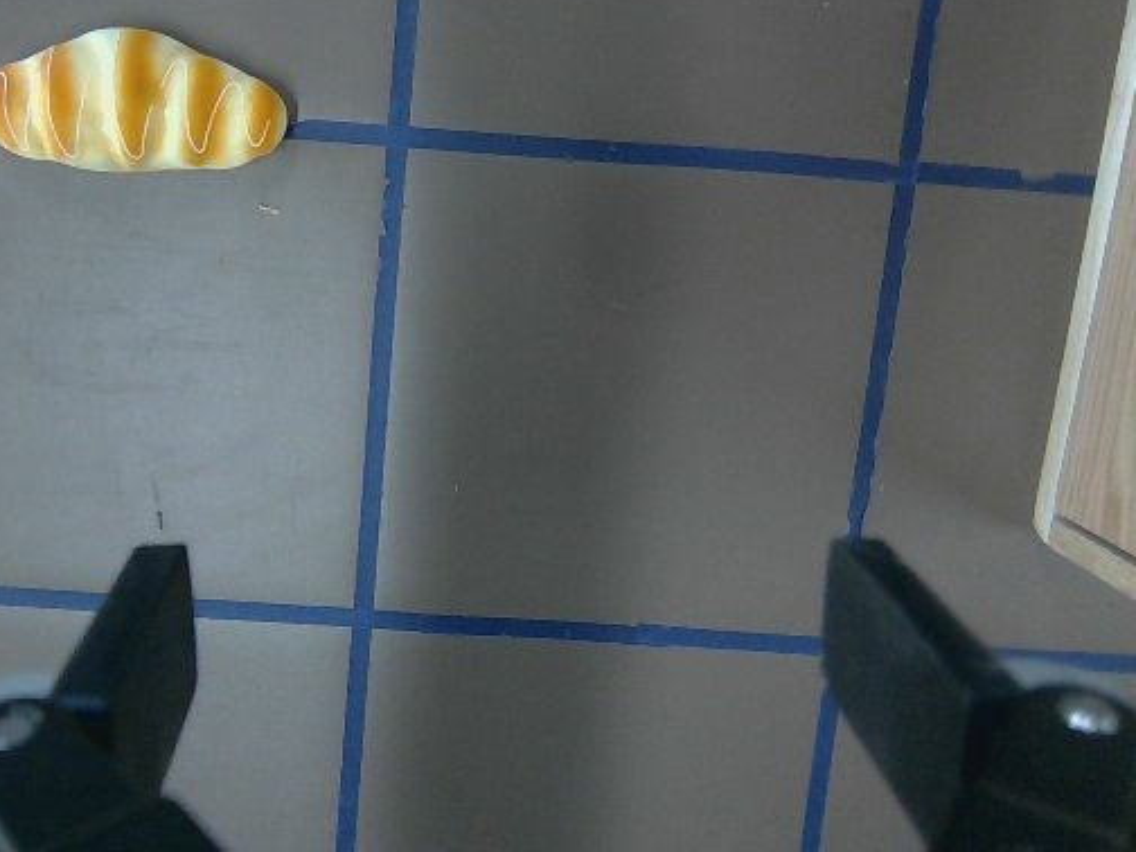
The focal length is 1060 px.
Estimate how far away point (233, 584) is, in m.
0.471
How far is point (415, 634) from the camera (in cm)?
47.6
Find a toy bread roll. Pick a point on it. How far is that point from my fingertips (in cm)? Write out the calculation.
Where the fingertips would meet: at (509, 563), depth ≈ 15.9 cm
Toy bread roll: at (131, 107), depth ≈ 40.6 cm
Forward = object depth − fingertip depth = 40.6 − 15.9 = 24.7 cm
Right of the fingertips ≈ -12.7 cm
Down from the fingertips ≈ -11.6 cm
Distance = √(forward² + right² + down²) = √(24.7² + (-12.7)² + (-11.6)²) = 30.1 cm
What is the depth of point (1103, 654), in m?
0.480
